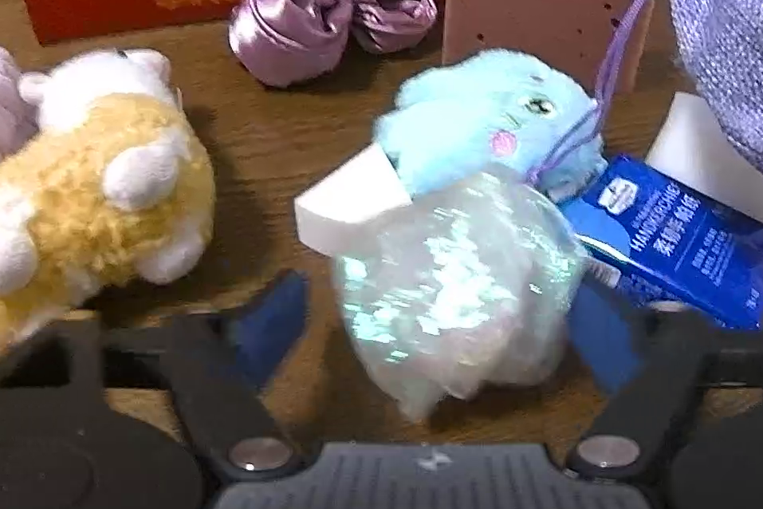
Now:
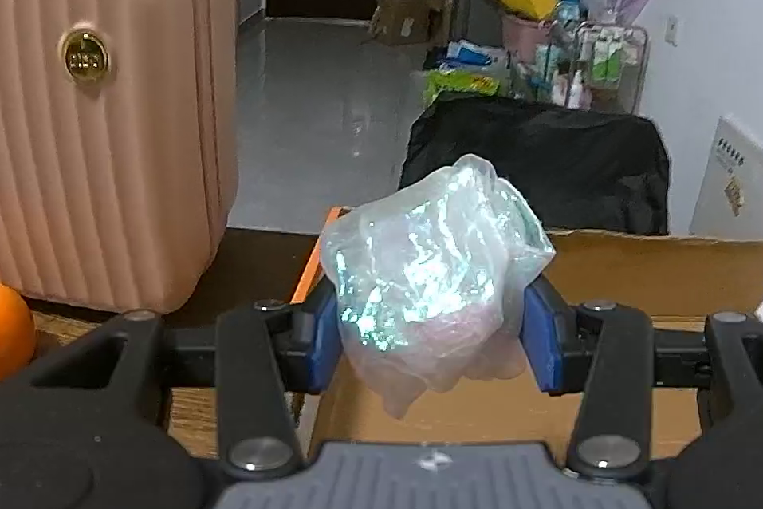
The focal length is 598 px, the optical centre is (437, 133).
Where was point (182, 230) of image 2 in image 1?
out of view
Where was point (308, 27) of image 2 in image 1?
out of view
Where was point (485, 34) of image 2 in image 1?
out of view
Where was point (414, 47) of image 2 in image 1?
out of view
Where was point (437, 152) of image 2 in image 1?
out of view
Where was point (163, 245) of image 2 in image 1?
out of view
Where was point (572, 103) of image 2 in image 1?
out of view
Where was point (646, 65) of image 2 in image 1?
out of view
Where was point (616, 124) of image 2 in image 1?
out of view
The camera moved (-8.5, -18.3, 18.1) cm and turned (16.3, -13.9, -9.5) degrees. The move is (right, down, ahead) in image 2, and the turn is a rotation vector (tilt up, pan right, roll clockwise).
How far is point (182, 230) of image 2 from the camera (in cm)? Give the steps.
Match in image 1: out of view, so can't triangulate
Depth ≈ 31.8 cm
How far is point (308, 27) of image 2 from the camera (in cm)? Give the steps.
Match in image 1: out of view, so can't triangulate
Depth ≈ 436.5 cm
